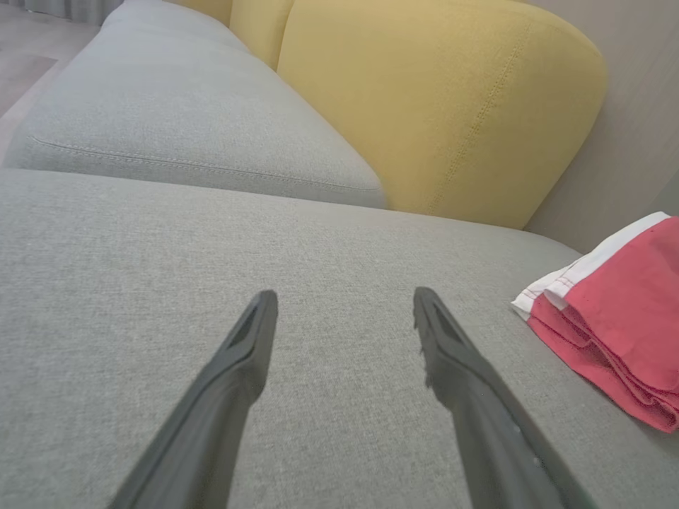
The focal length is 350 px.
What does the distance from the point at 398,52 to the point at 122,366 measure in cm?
75.6

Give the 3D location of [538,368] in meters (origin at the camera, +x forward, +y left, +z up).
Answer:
(0.247, -0.147, -0.084)

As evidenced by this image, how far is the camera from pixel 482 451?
0.200ft

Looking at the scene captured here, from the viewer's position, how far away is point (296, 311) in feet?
0.710

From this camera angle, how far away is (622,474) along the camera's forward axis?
0.197 m

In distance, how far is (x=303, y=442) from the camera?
0.497 ft

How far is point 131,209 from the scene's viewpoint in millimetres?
264

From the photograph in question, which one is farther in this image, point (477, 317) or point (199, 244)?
point (477, 317)

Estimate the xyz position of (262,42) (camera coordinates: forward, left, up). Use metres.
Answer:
(1.541, 0.336, 0.932)

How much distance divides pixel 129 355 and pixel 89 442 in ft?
0.136

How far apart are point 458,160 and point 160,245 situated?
0.507m

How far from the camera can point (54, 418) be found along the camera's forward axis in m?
0.129

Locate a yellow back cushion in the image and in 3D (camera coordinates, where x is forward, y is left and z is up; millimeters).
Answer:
(442, 107), at (596, -175, 251)

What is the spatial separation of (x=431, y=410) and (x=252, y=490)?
0.103 meters

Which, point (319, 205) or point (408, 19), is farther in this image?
point (408, 19)

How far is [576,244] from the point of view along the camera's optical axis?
2.267 ft

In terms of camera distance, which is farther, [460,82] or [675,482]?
[460,82]

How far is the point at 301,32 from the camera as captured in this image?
3.906 feet
